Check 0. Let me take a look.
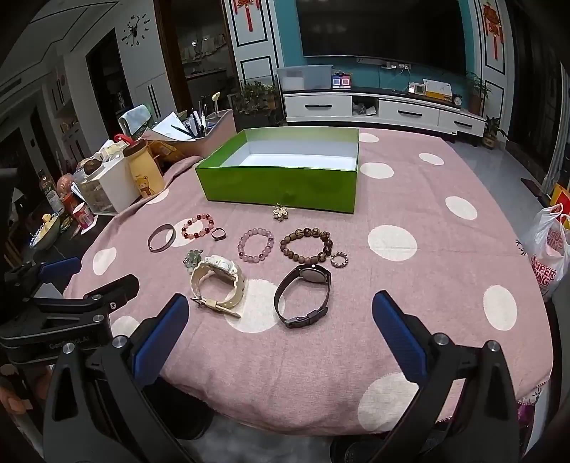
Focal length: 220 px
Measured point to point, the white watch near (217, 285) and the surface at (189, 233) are 12.8 centimeters apart.
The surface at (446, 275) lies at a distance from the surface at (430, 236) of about 7.0 centimeters.
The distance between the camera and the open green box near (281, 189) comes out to 33.5 centimeters.
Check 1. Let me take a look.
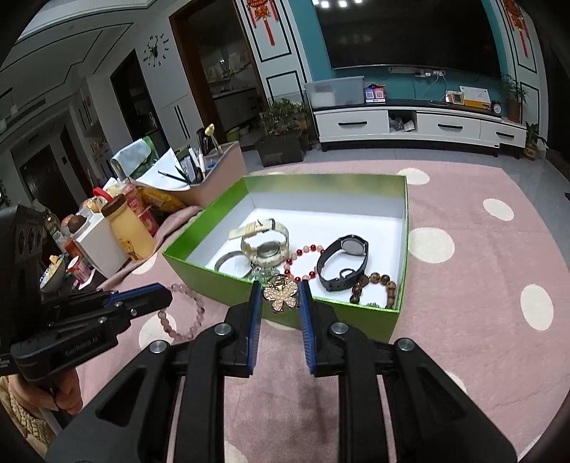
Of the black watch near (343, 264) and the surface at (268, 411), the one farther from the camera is the black watch near (343, 264).
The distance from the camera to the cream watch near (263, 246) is 30.4 centimeters.
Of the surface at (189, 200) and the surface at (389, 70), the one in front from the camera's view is the surface at (189, 200).
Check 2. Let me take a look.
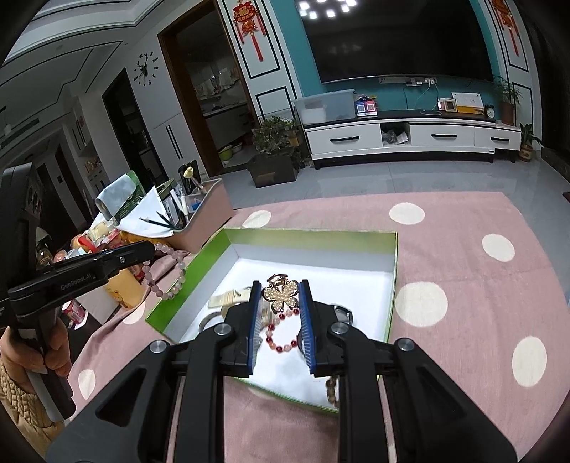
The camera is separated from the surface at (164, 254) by 46.8 centimeters.
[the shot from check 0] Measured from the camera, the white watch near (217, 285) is 26.3 centimeters away.
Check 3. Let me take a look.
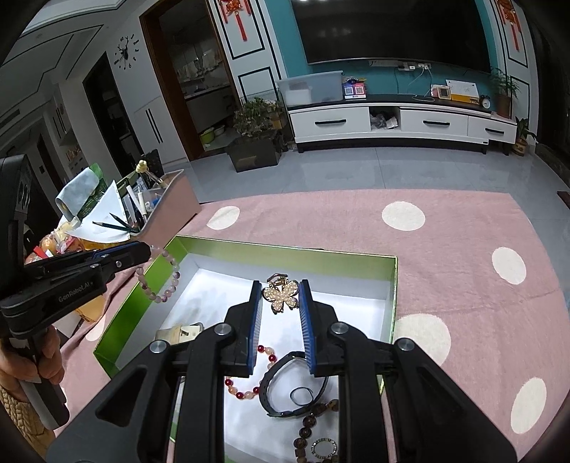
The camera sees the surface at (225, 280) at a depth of 29.3 centimeters.
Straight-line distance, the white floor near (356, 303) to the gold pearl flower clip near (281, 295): 13.6 centimeters.
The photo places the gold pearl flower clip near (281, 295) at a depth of 12.1 centimeters.
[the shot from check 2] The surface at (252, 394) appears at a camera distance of 19.6 centimeters.
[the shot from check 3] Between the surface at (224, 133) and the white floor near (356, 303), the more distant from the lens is the surface at (224, 133).
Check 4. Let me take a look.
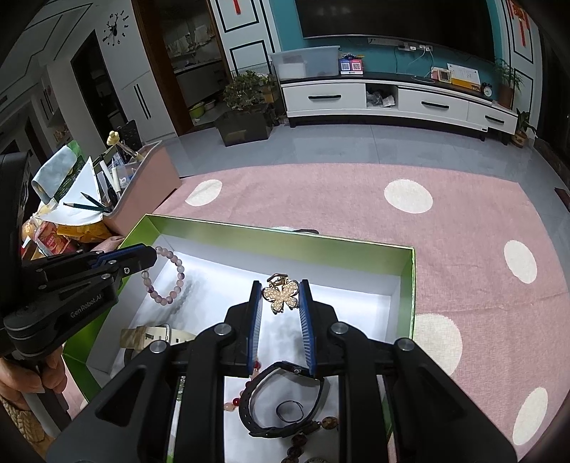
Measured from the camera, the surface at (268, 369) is 13.9 centimeters away.
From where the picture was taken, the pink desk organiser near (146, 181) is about 33.1 centimeters away.
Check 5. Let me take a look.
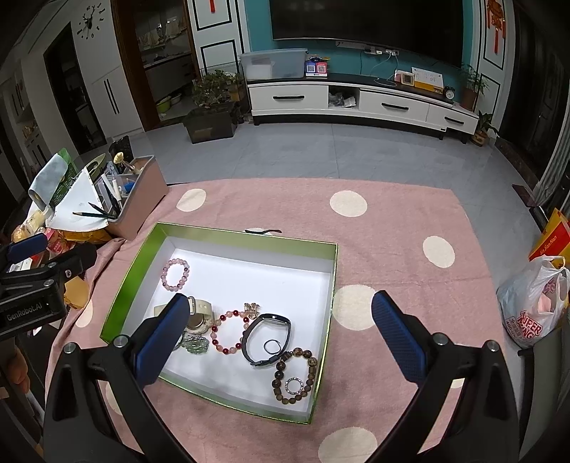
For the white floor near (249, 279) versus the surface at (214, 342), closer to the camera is the surface at (214, 342).
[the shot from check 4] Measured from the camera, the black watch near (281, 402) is 13.4 centimeters away.
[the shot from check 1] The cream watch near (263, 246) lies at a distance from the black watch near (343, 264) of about 11.2 centimeters.
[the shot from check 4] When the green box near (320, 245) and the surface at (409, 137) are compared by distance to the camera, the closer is the green box near (320, 245).
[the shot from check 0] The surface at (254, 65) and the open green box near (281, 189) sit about 214.5 centimeters from each other.
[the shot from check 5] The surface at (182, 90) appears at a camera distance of 273.0 centimeters.
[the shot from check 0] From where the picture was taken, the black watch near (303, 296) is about 23.8 centimeters away.
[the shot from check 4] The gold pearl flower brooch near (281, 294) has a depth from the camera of 11.9 centimeters.
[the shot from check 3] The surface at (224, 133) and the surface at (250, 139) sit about 188.1 centimeters from each other.
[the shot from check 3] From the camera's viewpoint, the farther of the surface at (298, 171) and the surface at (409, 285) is the surface at (298, 171).
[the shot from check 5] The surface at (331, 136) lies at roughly 146.3 centimeters from the camera.
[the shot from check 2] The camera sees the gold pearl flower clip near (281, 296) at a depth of 11.8 centimeters.
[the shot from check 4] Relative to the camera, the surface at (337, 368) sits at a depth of 6.3 centimeters.
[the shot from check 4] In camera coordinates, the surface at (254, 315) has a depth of 8.8 centimeters.
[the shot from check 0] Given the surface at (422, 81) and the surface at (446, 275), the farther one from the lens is the surface at (422, 81).
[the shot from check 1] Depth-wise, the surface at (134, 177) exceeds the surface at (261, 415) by 40.1 centimeters.
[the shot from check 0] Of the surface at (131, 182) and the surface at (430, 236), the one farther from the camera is the surface at (131, 182).
